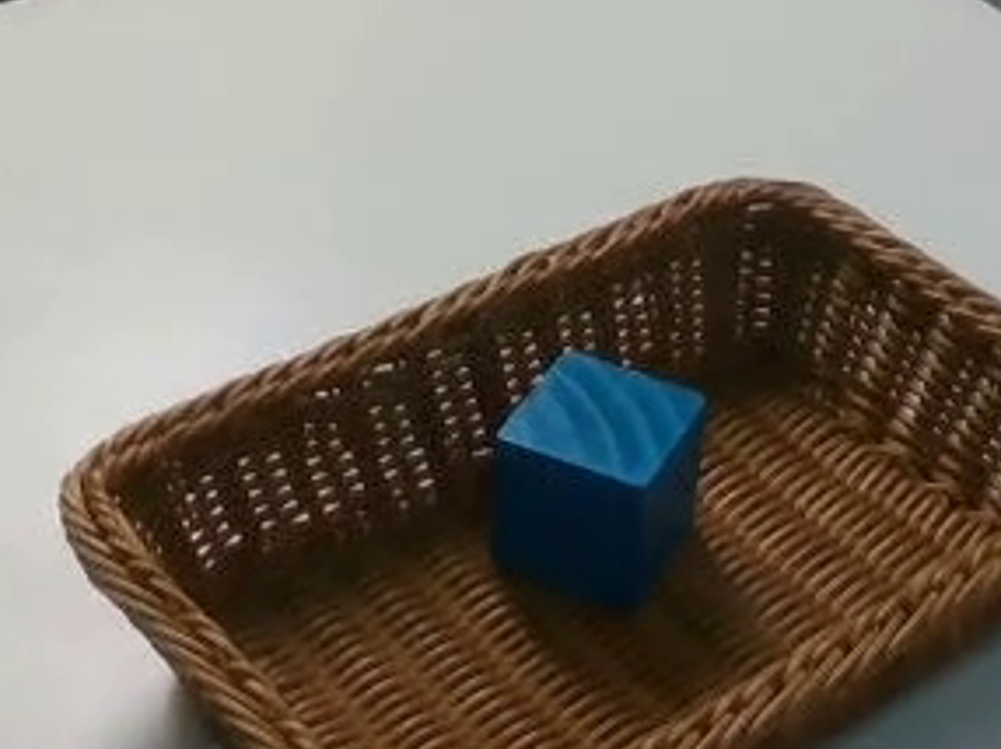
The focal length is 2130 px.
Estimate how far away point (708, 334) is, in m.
0.753
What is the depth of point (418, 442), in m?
0.686
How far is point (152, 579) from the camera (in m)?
0.579
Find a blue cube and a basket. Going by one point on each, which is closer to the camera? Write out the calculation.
Blue cube: pixel (600, 446), depth ≈ 63.6 cm
Basket: pixel (911, 449), depth ≈ 72.2 cm
Compare the depths: 63.6 < 72.2
Answer: blue cube
